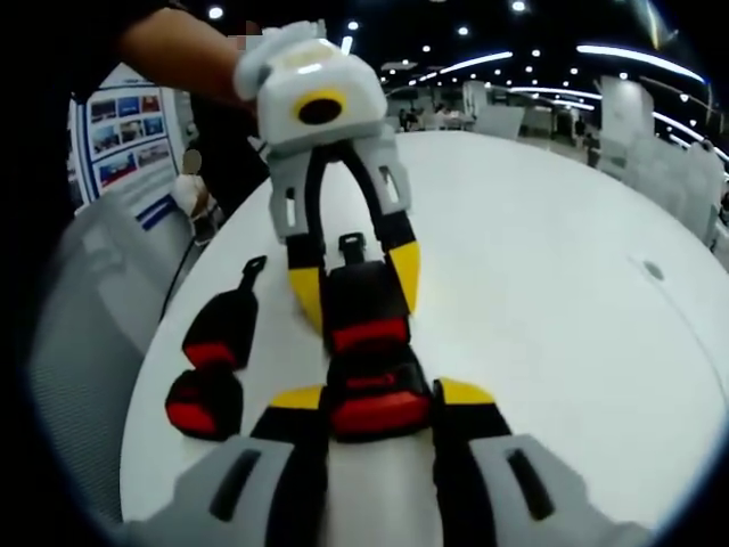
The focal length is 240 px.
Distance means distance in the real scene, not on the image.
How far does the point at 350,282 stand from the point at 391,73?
6547mm

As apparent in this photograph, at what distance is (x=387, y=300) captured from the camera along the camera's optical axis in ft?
0.47

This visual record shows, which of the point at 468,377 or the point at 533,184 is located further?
the point at 533,184

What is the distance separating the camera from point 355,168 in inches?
5.75

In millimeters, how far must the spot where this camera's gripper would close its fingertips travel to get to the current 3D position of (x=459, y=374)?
48

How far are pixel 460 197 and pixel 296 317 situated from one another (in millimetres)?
297

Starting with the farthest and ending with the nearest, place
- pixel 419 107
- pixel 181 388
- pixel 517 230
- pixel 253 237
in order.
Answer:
pixel 419 107
pixel 253 237
pixel 517 230
pixel 181 388

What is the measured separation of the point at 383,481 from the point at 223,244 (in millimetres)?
384

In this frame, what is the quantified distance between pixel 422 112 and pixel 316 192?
6211mm

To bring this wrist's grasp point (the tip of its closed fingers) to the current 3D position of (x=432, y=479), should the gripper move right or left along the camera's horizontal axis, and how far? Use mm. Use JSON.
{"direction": "right", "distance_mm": 25}

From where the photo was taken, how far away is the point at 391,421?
0.09 meters

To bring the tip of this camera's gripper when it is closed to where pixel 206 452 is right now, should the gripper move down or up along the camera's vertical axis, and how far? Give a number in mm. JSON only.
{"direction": "down", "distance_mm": 48}

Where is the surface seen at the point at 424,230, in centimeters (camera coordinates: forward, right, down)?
(26.7, 6.0, -5.5)

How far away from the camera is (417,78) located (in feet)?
13.96

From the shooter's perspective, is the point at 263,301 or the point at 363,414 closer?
the point at 363,414

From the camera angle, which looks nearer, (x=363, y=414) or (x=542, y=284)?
(x=363, y=414)

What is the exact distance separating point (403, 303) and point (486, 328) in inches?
2.55

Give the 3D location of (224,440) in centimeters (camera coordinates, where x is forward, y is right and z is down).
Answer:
(9.7, -8.6, 9.5)

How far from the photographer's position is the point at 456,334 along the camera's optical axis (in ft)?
0.49

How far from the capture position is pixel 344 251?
0.24m

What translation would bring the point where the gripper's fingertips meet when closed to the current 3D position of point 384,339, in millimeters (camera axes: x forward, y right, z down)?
(3, 3, -29)

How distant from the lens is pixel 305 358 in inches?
5.98

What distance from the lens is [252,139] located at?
80.6 centimetres

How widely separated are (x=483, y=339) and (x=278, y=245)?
257mm

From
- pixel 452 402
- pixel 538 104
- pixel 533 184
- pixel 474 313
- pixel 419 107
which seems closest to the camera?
pixel 452 402

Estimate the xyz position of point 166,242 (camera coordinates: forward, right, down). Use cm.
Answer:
(119.2, -141.0, -25.4)

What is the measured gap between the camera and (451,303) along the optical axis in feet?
0.57
